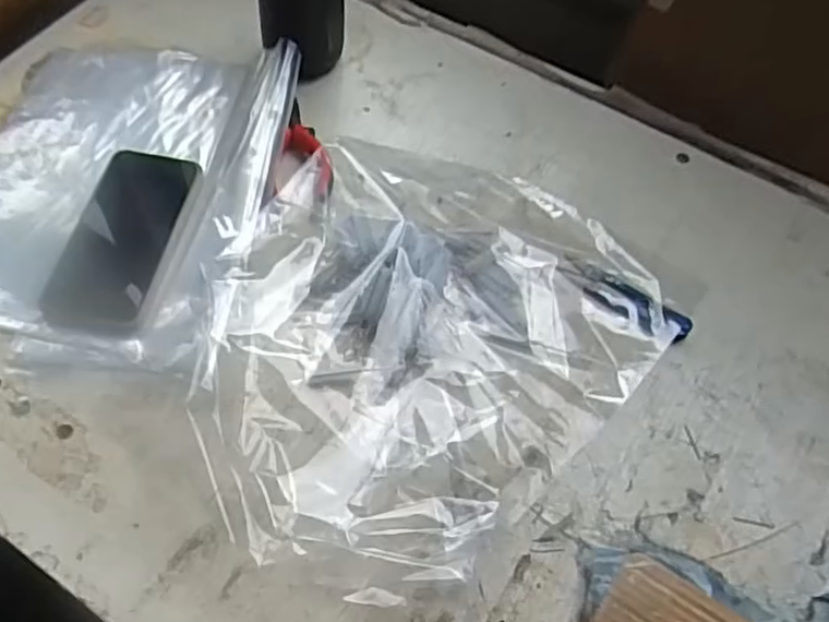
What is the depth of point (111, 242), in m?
0.541
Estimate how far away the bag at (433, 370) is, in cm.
49.4
